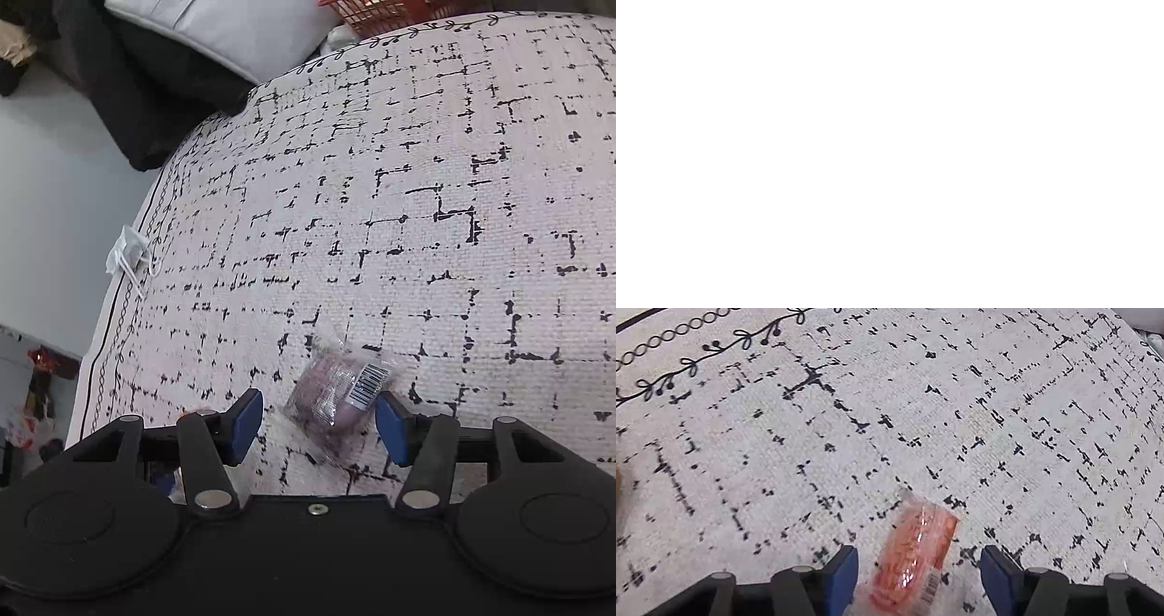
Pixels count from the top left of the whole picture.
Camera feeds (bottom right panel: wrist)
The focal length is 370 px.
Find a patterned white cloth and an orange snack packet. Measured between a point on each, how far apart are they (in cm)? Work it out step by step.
Patterned white cloth: pixel (975, 383), depth: about 24.7 cm
Orange snack packet: pixel (913, 561), depth: about 16.0 cm
Gap in the image plane: about 10.7 cm
Depth gap = 24.7 - 16.0 = 8.7 cm
Total distance = sqrt(gap in the image plane^2 + depth gap^2) = sqrt(10.7^2 + 8.7^2) = 13.8 cm
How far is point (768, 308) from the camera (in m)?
0.228
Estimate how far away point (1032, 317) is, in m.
0.314
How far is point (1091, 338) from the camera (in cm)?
33.0
